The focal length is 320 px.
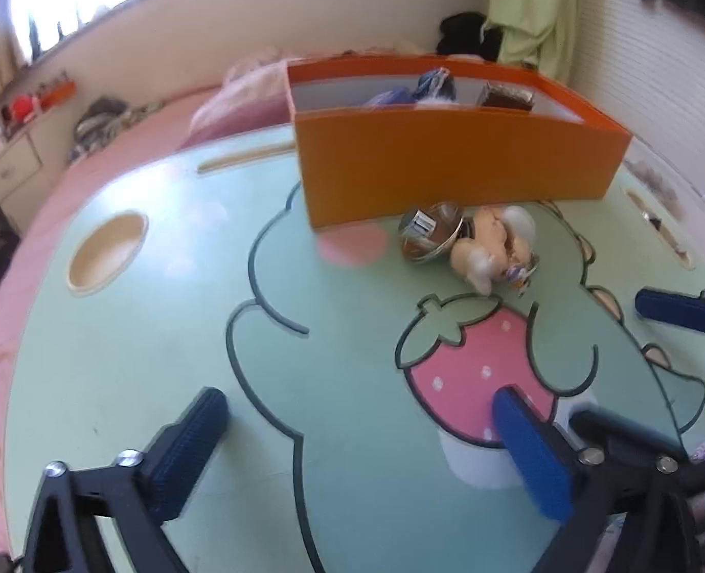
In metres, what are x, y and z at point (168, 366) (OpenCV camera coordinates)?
(-0.082, 0.035, 0.121)

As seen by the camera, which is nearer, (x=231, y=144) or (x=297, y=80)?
(x=297, y=80)

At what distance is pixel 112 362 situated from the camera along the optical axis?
4.82 inches

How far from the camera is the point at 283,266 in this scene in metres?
0.15

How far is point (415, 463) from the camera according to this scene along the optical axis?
94 millimetres

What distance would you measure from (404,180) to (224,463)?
14.9 centimetres

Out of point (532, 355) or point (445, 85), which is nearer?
point (532, 355)

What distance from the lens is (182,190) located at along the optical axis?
0.682ft

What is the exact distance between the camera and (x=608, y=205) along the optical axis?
18.7 centimetres

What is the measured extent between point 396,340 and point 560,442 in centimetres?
7.4

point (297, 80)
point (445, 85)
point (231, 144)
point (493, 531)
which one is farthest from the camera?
point (231, 144)

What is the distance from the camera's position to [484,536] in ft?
0.24

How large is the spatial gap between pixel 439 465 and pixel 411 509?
0.72 inches

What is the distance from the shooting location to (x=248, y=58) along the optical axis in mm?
833

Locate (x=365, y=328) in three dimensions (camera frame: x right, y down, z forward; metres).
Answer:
(0.005, 0.017, 0.128)

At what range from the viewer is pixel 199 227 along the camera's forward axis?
0.18m

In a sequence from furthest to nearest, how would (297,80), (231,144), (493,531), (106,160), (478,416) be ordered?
(106,160), (231,144), (297,80), (478,416), (493,531)

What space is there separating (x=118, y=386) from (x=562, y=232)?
259 millimetres

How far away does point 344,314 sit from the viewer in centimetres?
13.3

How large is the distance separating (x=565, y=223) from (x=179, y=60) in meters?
1.38

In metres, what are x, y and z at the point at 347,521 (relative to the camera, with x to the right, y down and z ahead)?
(-0.002, 0.076, 0.083)

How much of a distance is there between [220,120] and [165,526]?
36.6 cm
